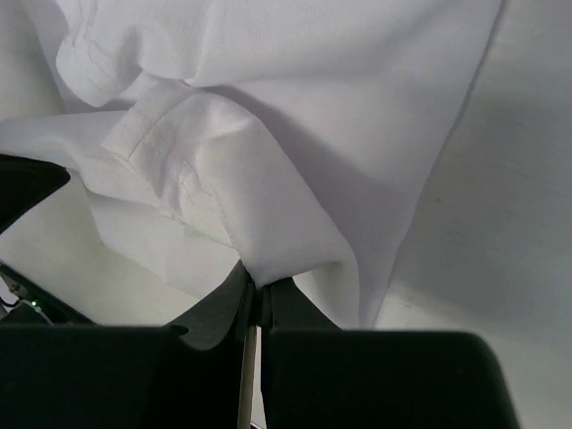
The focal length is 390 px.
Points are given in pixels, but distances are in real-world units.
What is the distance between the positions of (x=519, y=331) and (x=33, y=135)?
0.240 m

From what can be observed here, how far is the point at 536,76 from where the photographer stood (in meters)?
0.112

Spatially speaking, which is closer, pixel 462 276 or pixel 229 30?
pixel 229 30

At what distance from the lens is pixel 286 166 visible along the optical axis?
135 mm

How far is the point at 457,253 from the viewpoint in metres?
0.163

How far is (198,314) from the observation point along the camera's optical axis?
0.084m

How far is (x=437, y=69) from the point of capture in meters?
0.124

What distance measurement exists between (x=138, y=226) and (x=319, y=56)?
0.579ft

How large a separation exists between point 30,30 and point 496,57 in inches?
9.40

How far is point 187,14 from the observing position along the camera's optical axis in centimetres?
12.4

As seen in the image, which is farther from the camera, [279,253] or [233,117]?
[233,117]

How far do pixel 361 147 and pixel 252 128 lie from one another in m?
0.044

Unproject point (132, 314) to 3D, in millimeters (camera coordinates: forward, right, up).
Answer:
(419, -169, -110)

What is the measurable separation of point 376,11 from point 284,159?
0.055m

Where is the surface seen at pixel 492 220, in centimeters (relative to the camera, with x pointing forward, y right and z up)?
(14.6, 7.8, -0.2)

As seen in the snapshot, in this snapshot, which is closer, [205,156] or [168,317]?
[205,156]

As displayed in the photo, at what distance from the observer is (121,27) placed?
131mm

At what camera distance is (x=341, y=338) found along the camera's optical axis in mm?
33

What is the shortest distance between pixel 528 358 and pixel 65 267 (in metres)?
0.448

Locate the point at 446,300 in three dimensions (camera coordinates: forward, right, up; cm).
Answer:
(18.1, 7.5, -4.0)

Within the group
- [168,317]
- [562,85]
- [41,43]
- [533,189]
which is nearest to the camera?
[562,85]

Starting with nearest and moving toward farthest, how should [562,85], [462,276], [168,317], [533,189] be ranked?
[562,85], [533,189], [462,276], [168,317]

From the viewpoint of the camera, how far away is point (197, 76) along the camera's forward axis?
0.137m
